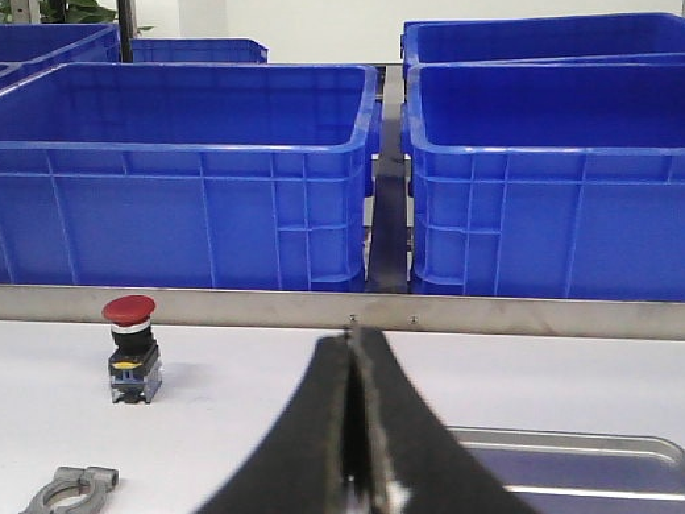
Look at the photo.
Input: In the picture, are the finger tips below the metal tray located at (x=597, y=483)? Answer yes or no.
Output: no
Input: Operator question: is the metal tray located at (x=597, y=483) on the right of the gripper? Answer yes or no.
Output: yes
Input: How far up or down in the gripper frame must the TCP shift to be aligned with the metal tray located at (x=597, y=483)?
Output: 23.5 cm down
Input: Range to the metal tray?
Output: around 40.8 cm
